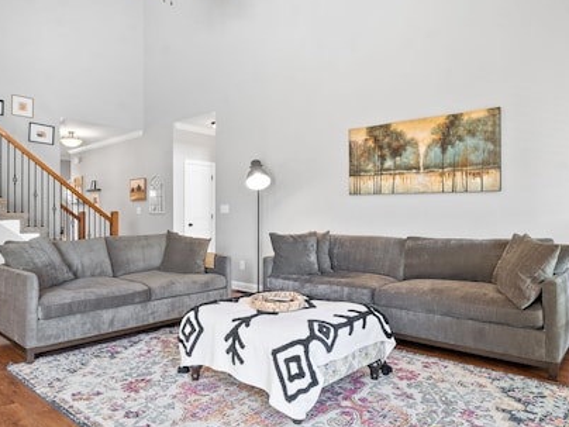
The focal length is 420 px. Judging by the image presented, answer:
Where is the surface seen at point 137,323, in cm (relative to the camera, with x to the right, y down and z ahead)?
(-126, 94, 346)

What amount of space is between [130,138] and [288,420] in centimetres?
668

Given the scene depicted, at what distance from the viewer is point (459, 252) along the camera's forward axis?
12.7 feet

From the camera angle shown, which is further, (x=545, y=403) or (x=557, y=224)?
(x=557, y=224)

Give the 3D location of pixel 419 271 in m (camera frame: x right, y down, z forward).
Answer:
(1.20, 0.53, 4.01)

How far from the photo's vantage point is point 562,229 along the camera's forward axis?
3695 mm

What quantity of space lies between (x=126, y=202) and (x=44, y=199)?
6.04 ft

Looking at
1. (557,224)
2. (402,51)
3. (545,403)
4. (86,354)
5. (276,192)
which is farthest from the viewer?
(276,192)

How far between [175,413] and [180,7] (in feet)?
20.5

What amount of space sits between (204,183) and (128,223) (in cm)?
165

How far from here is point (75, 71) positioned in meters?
6.38

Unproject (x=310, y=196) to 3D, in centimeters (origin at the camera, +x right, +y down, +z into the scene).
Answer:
(29, -20, 515)

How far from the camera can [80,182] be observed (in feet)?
30.6

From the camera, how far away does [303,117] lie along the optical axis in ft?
17.0

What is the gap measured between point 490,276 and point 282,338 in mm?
2207

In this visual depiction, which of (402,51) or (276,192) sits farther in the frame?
(276,192)

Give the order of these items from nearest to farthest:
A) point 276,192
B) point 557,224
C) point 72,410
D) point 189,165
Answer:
1. point 72,410
2. point 557,224
3. point 276,192
4. point 189,165

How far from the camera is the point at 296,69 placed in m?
5.24

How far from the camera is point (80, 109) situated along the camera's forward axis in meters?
6.46

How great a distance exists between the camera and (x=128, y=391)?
2440 mm

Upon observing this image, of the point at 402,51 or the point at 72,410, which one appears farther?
the point at 402,51

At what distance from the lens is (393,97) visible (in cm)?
455

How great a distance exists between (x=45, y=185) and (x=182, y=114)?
2.37 m
